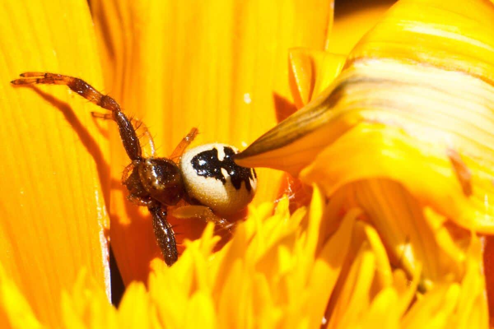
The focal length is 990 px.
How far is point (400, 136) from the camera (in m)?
0.039
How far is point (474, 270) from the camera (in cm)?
3.9
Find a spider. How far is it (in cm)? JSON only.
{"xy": [168, 174], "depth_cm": 5.0}
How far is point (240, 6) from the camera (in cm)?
5.1
